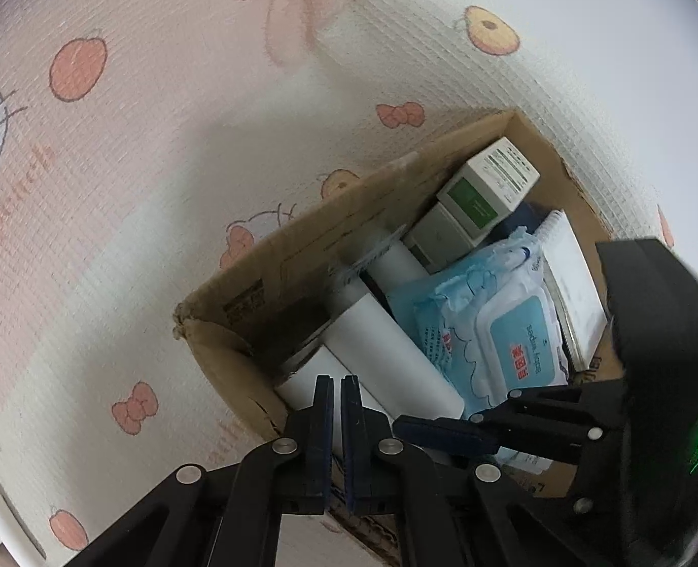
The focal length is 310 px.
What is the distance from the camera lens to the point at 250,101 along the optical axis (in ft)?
1.072

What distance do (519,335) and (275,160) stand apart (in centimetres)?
30.5

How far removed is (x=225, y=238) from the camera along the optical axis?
11.80 inches

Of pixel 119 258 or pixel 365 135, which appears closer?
pixel 119 258

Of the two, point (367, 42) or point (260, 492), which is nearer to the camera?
point (260, 492)

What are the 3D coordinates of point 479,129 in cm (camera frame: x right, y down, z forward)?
(9.4, -11.3, 19.2)

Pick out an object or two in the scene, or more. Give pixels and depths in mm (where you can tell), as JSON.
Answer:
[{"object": "open cardboard box", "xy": [266, 273]}, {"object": "blue baby wipes pack", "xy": [515, 333], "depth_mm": 187}, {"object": "notebook", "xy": [576, 273], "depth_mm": 222}]

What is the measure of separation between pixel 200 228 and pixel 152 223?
0.055m

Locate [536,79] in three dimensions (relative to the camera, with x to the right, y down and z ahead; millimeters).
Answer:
(164, -182, 192)

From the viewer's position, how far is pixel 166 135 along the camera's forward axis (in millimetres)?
279

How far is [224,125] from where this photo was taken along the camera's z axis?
0.318 metres

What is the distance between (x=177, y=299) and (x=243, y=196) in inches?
5.06

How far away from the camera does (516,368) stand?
190 millimetres

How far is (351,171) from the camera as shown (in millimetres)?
359

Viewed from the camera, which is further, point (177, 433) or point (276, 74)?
point (276, 74)

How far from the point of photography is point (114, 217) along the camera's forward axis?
25.9cm

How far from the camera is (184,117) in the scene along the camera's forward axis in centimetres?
28.5

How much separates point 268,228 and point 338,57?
21.5cm
